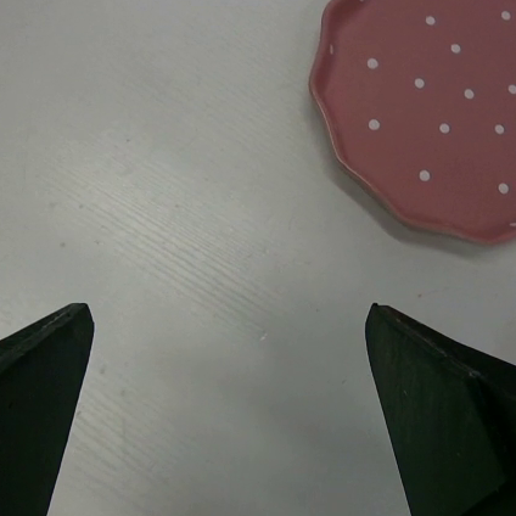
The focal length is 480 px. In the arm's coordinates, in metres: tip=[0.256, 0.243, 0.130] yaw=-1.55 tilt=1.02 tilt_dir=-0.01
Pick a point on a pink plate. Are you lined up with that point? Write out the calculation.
Pink plate: pixel (466, 73)
Spot straight below the gripper: (217, 320)
Error right in the image ≈ 0.157 m
Error up in the image ≈ 0.154 m
Image right, in the arm's axes = (cos(yaw), sin(yaw)) = (cos(-1.55), sin(-1.55)) = (0.021, -1.000)
Image up, in the arm's axes = (-sin(yaw), cos(yaw)) = (1.000, 0.021)
Move = error right × image right + error up × image up = 0.157 × (0.021, -1.000) + 0.154 × (1.000, 0.021) = (0.157, -0.154) m
Target = tip + move = (0.256, 0.243) + (0.157, -0.154) = (0.413, 0.089) m
Length of the move = √(0.157² + (-0.154)²) = 0.220 m
Lined up (within 0.02 m)? 0.220 ≥ 0.02, so no
